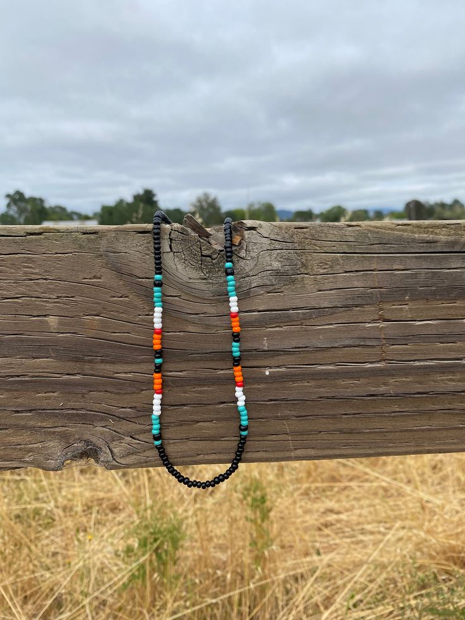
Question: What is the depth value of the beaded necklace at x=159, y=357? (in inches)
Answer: 16.8 inches.

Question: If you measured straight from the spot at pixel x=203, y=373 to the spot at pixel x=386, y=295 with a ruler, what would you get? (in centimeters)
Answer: 13.7 centimeters.

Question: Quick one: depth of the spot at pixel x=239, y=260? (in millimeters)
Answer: 427 millimeters.

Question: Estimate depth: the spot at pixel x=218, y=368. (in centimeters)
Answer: 43.1 centimeters.

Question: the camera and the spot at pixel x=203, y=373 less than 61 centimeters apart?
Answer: Yes.

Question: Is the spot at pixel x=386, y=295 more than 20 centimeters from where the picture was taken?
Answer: Yes.

